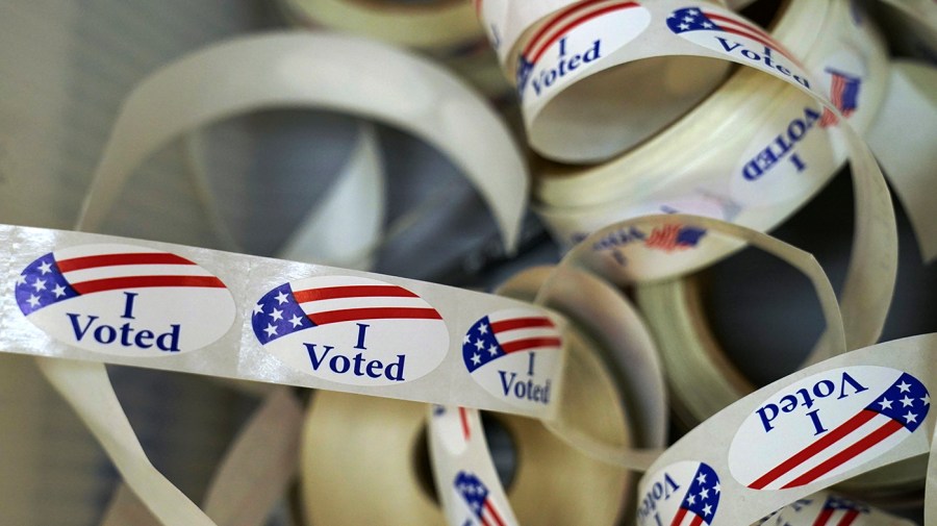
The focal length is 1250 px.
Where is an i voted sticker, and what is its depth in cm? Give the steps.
Pixel: (125, 300)
Edge pixels: (15, 287), (233, 312)
Size in the image = √((233 − 15)² + (312 − 287)²) = 219 px
Physical size ≈ 4.9 cm
Depth = focal length × physical size ÷ size in the image = 1250 × 4.9 ÷ 219 = 28.0 cm
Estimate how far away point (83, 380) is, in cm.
28.8
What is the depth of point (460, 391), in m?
0.296
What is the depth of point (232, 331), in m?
0.282
